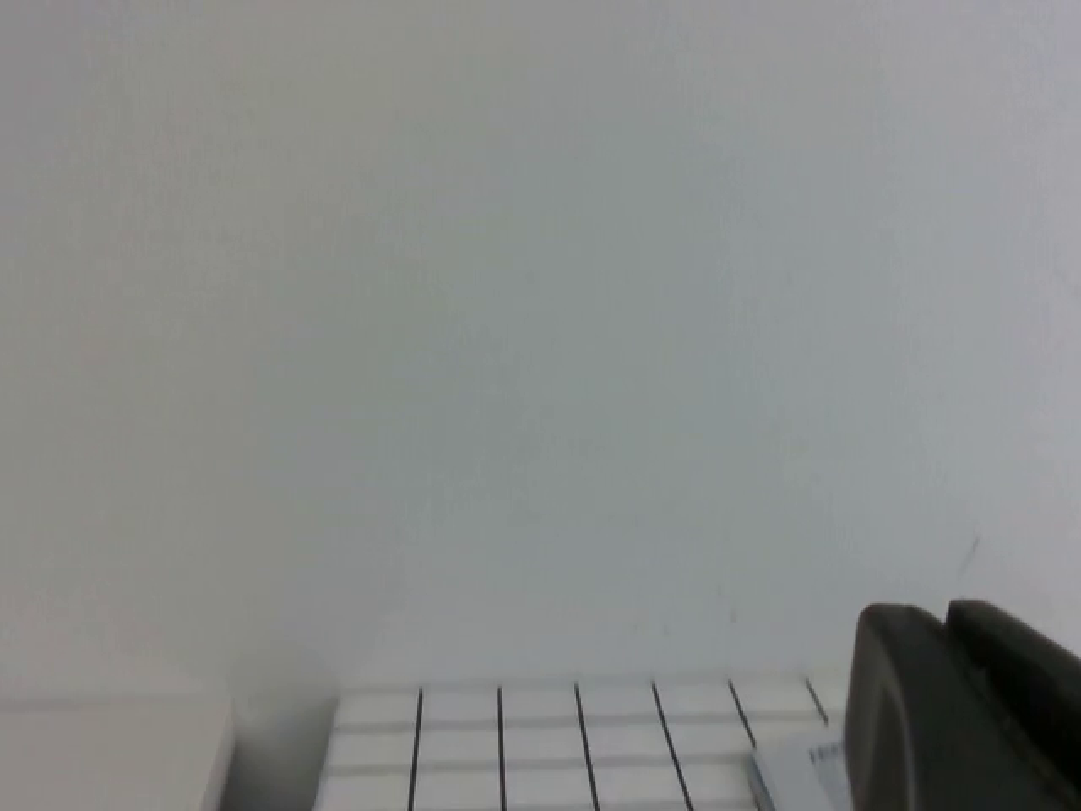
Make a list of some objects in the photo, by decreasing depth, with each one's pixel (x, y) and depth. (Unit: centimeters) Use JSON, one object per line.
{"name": "white slatted rack", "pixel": [613, 744], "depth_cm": 58.6}
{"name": "white cabinet", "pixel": [141, 754], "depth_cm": 58.0}

